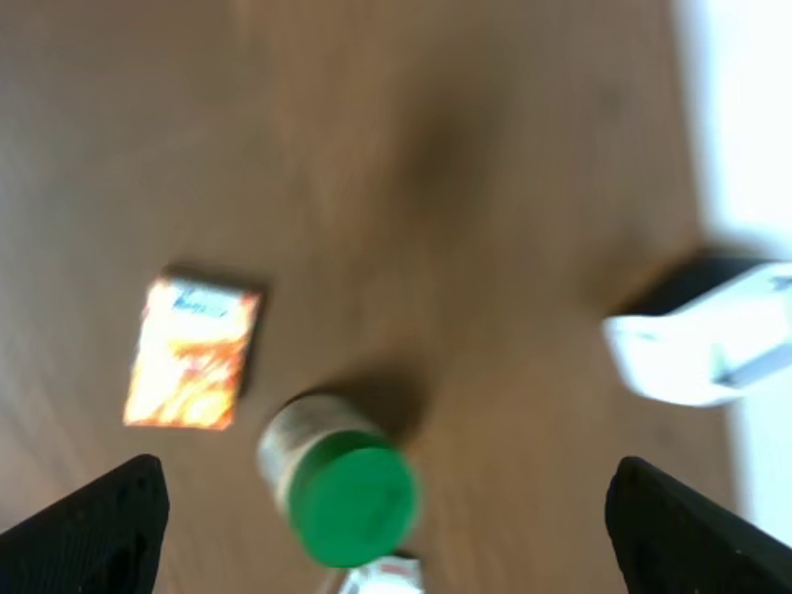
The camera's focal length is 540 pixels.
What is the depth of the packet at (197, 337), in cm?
31.0
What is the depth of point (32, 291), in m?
0.265
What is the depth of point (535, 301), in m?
0.404
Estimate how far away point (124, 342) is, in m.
0.287
